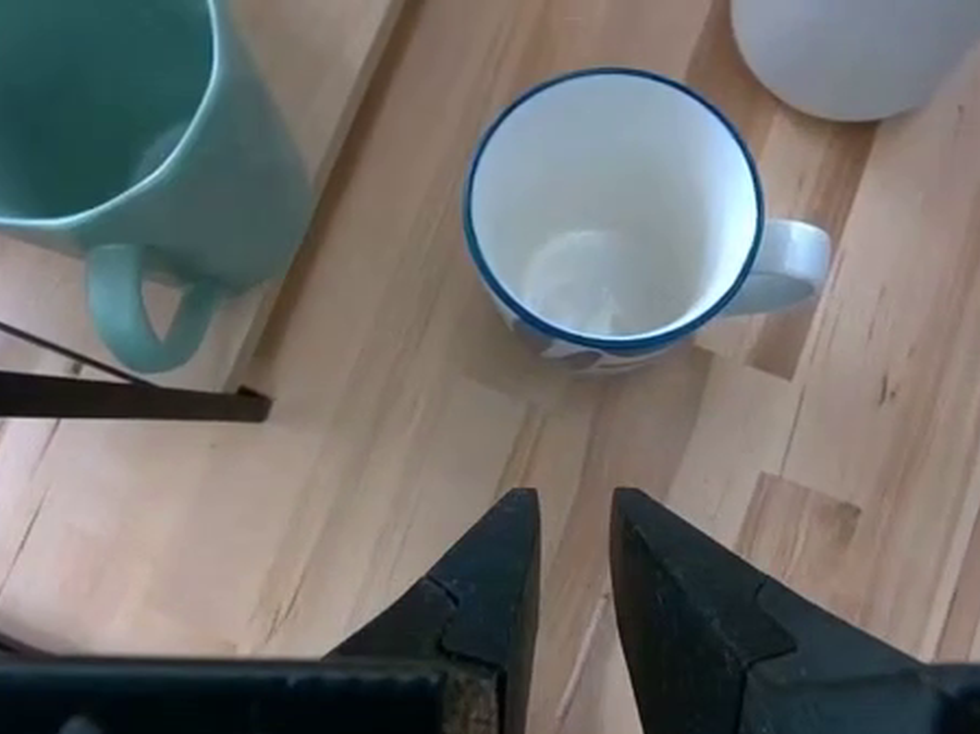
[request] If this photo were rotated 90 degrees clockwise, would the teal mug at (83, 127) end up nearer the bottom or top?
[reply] Top.
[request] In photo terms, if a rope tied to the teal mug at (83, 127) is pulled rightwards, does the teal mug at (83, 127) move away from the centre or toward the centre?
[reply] Toward the centre.
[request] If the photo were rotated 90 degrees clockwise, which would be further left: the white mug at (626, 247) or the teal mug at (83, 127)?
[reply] The white mug.
